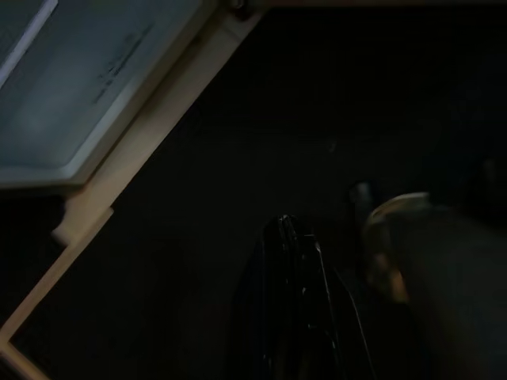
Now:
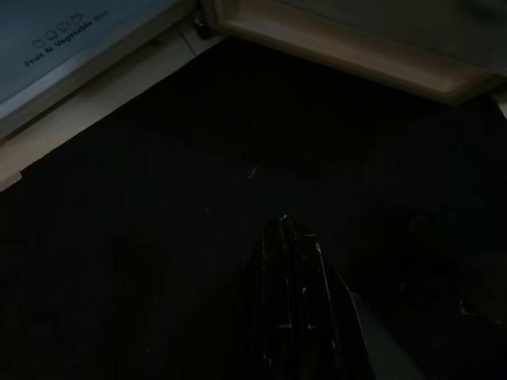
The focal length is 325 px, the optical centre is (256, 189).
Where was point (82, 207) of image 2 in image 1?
[177, 225]
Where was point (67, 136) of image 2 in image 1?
[141, 161]
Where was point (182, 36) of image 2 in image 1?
[221, 25]
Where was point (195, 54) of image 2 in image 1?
[239, 40]
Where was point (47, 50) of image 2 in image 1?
[107, 83]
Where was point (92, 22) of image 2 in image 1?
[141, 39]
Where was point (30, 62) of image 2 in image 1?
[97, 99]
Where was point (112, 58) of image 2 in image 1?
[163, 70]
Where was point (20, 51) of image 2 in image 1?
[87, 92]
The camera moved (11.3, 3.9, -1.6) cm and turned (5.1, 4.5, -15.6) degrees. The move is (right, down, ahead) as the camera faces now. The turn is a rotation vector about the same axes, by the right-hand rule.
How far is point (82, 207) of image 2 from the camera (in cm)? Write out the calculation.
Same point in image 1: (177, 225)
Lens distortion: small
Without the rotation = (177, 225) rotated by (-5.1, -4.5, 15.6) degrees = (138, 228)
Disparity in x = 138 - 82 = 56 px
Pixels from centre = 138 - 256 = -118 px
Depth = (focal length * move right - pixels from centre * move ahead) / disparity = (325 * 11.3 - (-118) * (-1.6)) / 56 = (3672.5 - 188.8) / 56 = 3483.7 / 56 = 62.2 cm
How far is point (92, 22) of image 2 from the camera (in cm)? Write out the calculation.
Same point in image 1: (141, 39)
Lens distortion: small
Without the rotation = (141, 39) rotated by (-5.1, -4.5, 15.6) degrees = (158, 41)
Disparity in x = 158 - 92 = 66 px
Pixels from centre = 158 - 256 = -98 px
Depth = (focal length * move right - pixels from centre * move ahead) / disparity = (325 * 11.3 - (-98) * (-1.6)) / 66 = (3672.5 - 156.8) / 66 = 3515.7 / 66 = 53.3 cm
